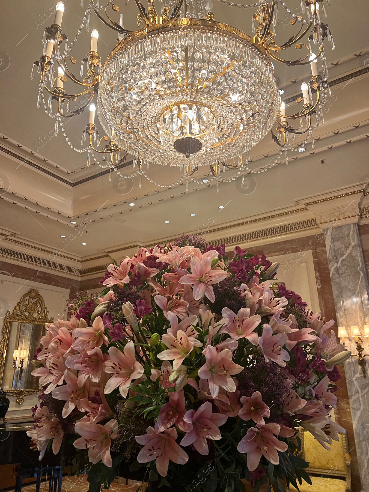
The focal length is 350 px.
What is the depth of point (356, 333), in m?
4.36
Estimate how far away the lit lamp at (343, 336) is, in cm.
443.0
